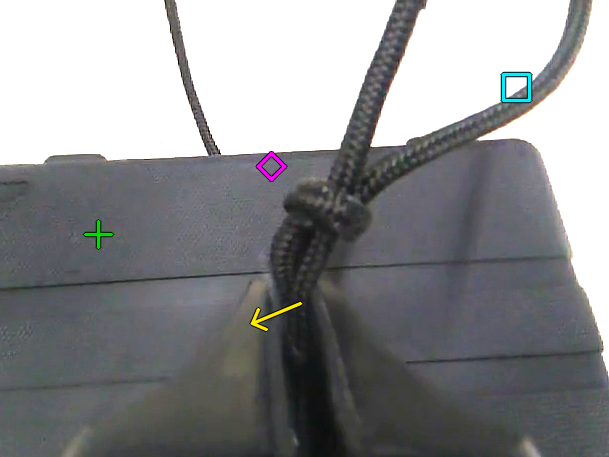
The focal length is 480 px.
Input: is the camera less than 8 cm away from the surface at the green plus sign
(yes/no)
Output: no
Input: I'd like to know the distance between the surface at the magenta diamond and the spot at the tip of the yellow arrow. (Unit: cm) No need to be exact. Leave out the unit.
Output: 11
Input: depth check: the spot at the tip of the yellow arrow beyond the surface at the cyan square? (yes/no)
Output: no
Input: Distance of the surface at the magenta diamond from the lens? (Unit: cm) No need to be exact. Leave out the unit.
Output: 20
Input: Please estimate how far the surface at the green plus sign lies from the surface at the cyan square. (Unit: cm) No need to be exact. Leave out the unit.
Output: 26
